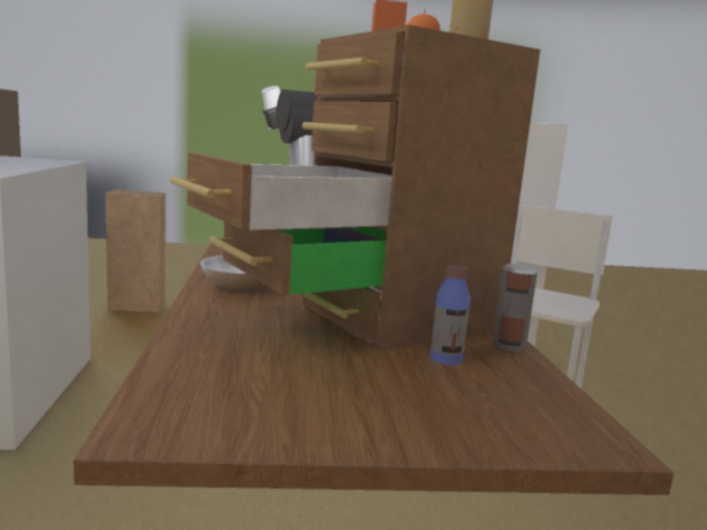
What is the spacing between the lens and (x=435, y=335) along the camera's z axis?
889 millimetres

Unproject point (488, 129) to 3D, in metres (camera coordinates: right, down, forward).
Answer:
(0.209, -0.209, 0.937)

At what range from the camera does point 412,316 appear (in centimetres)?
93.9

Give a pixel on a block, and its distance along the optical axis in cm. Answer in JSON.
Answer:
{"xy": [388, 14], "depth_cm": 90.5}

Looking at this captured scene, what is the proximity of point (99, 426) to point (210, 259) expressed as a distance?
627 mm

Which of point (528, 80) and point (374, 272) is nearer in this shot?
point (374, 272)

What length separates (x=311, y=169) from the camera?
3.371 ft

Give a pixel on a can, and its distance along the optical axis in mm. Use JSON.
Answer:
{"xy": [514, 307], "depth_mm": 935}

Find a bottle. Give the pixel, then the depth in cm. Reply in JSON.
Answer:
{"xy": [450, 318], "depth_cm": 86.8}

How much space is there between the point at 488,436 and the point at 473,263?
0.365 m

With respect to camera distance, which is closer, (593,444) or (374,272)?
(593,444)

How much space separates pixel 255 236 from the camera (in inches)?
34.37

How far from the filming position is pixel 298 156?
151.8 cm

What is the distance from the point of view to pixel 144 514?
1748mm

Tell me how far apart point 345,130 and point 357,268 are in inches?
7.93

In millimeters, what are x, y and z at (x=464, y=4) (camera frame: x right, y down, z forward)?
(172, -405, 941)

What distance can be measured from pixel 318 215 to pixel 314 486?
1.187 ft

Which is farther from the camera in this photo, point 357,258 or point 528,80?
point 528,80

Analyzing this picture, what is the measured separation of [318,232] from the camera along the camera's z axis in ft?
3.488

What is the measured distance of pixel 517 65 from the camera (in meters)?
0.939
